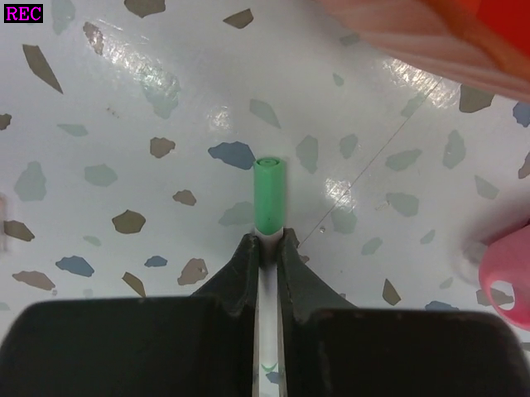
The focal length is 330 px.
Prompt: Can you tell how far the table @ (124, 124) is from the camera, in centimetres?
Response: 12.9

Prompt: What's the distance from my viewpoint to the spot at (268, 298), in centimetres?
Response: 16.3

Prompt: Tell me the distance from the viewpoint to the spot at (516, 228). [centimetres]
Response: 14.7

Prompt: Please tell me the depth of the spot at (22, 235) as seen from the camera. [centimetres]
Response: 15.6

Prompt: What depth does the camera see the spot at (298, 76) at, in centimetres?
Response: 12.0

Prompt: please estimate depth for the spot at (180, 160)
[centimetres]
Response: 13.6

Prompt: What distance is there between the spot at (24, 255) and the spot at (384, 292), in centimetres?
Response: 18.3

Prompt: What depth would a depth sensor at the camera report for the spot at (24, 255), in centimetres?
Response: 16.2

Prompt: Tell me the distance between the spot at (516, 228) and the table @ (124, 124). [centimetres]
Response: 17.6

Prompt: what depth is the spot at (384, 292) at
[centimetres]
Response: 16.7

